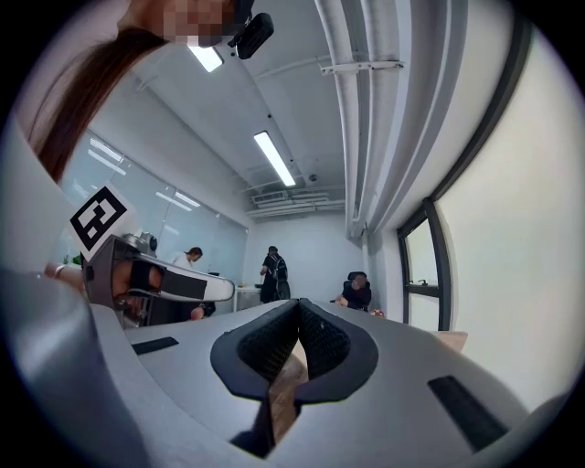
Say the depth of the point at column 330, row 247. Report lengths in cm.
About 317.3 cm.
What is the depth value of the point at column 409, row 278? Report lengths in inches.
60.0 in or so.
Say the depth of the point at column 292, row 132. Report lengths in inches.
It's about 79.0 in away.
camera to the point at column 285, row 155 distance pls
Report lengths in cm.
Around 262.8 cm.
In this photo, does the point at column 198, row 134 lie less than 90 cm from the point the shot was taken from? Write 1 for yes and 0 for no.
0
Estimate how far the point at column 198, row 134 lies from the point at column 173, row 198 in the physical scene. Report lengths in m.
That's roughly 1.370 m.
